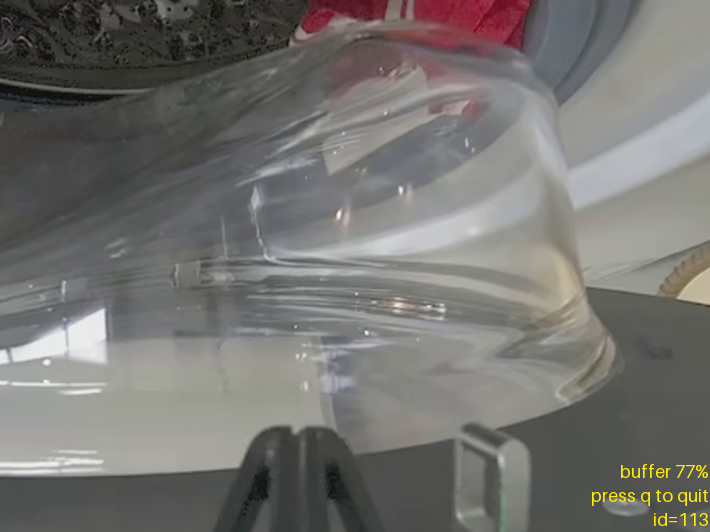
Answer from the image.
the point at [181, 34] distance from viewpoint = 435 mm
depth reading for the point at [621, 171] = 405 mm
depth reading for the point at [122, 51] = 429 mm
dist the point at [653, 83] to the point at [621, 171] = 66 mm
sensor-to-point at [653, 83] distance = 346 mm
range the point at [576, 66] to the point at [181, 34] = 209 mm
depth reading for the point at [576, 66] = 323 mm
